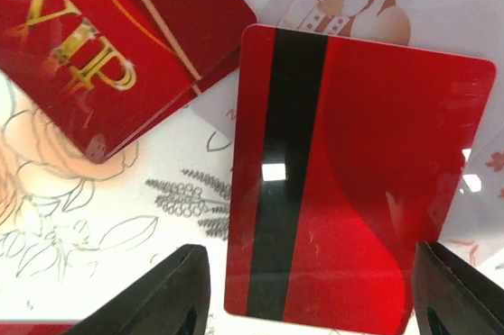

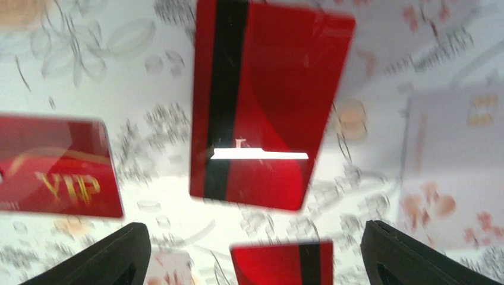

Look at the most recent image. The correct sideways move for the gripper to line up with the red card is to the left.
